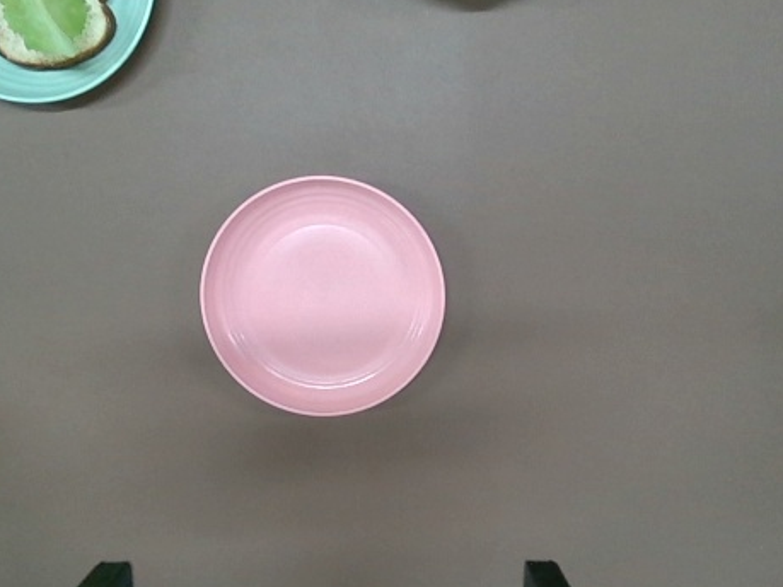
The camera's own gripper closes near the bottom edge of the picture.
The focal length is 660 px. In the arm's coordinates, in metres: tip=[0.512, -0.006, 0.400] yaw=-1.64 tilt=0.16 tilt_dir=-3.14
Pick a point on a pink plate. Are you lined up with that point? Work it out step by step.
Pink plate: pixel (323, 292)
Spot straight below the gripper: (353, 284)
Offset right in the picture ≈ -0.026 m
Offset up in the picture ≈ -0.007 m
Picture right, in the arm's axes = (cos(yaw), sin(yaw)) = (cos(-1.64), sin(-1.64)) = (-0.069, -0.998)
Picture up, in the arm's axes = (-sin(yaw), cos(yaw)) = (0.998, -0.069)
Move = offset right · picture right + offset up · picture up = -0.026 · (-0.069, -0.998) + (-0.007) · (0.998, -0.069) = (-0.005, 0.026) m
Goal = tip + move = (0.512, -0.006) + (-0.005, 0.026) = (0.507, 0.020) m
Distance to move = √((-0.005)² + 0.026²) = 0.026 m
Lined up (within 0.02 m)? 0.026 ≥ 0.02, so no
